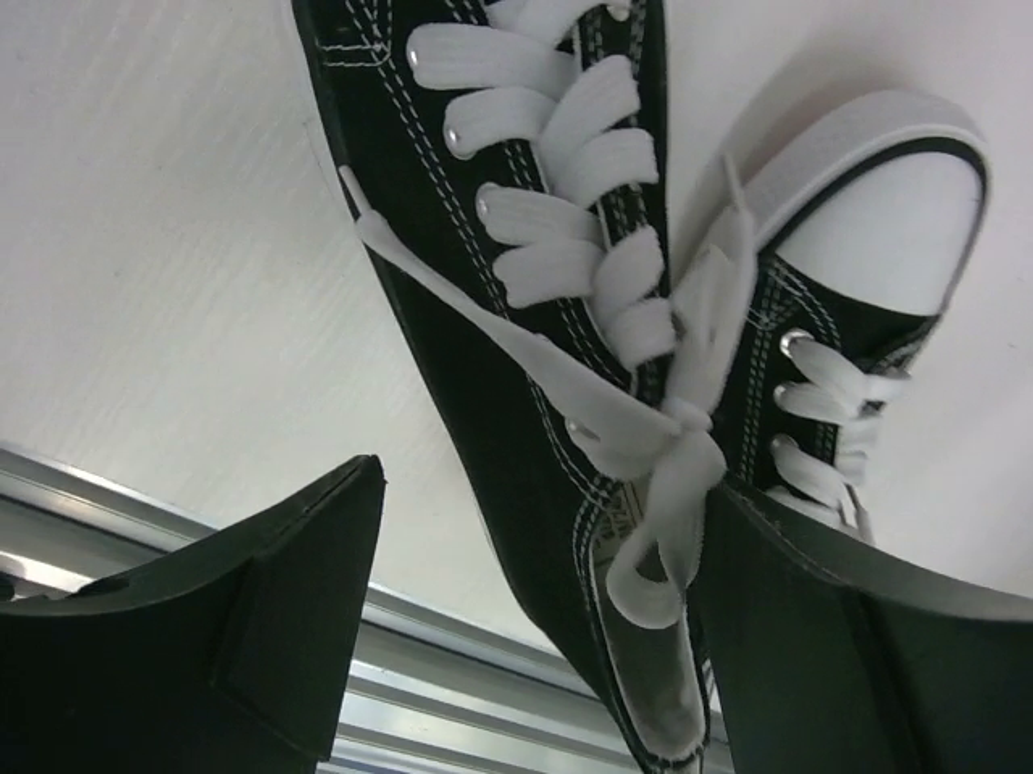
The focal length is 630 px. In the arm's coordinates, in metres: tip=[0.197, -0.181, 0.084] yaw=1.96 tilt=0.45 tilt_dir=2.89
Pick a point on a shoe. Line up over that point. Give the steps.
Shoe: pixel (496, 129)
Going straight down, the gripper lands at: (528, 468)
Gap right in the image ≈ -0.003 m
Gap up in the image ≈ 0.075 m
Image right, in the arm's axes = (cos(yaw), sin(yaw)) = (cos(1.96), sin(1.96)) = (-0.379, 0.925)
Image up, in the arm's axes = (-sin(yaw), cos(yaw)) = (-0.925, -0.379)
Move = gap right × image right + gap up × image up = -0.003 × (-0.379, 0.925) + 0.075 × (-0.925, -0.379) = (-0.068, -0.031) m
Target = tip + move = (0.197, -0.181) + (-0.068, -0.031) = (0.129, -0.212) m
Length of the move = √((-0.068)² + (-0.031)²) = 0.075 m
Lined up before the move (within 0.02 m)? 0.075 ≥ 0.02, so no
